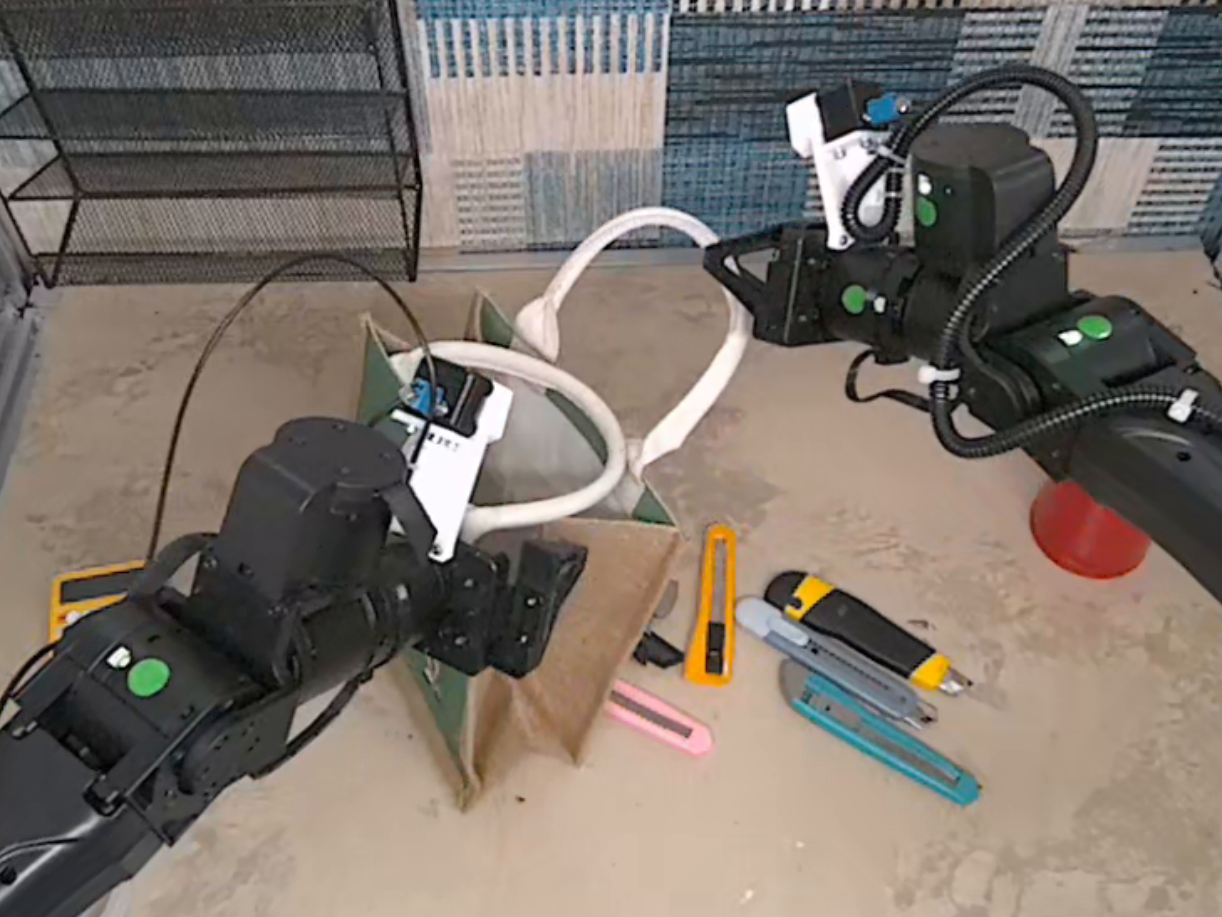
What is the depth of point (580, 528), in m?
0.752
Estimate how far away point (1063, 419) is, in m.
0.576
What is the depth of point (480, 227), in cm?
124.4
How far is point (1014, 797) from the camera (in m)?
0.897
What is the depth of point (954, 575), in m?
1.012
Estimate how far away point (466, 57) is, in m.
1.102
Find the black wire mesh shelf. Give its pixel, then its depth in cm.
(148, 89), 111.4 cm
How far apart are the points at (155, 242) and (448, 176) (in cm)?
30.5
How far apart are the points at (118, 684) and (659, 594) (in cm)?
38.4
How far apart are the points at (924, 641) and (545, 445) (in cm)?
34.2
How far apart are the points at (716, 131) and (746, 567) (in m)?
0.409
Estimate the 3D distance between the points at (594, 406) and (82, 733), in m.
0.409
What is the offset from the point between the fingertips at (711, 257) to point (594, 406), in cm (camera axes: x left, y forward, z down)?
7.3, 1.7, 9.4
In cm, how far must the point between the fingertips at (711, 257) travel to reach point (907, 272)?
15.1
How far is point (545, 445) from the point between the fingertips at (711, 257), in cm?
17.5
